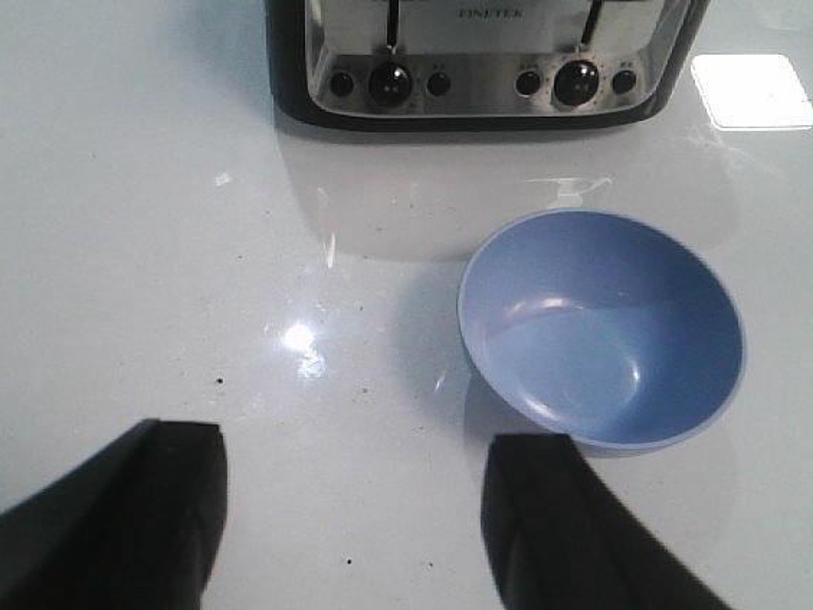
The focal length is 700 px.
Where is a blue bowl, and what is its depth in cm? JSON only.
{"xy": [599, 327], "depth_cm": 39.0}
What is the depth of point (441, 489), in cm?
34.6
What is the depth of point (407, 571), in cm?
32.4
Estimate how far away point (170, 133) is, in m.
0.48
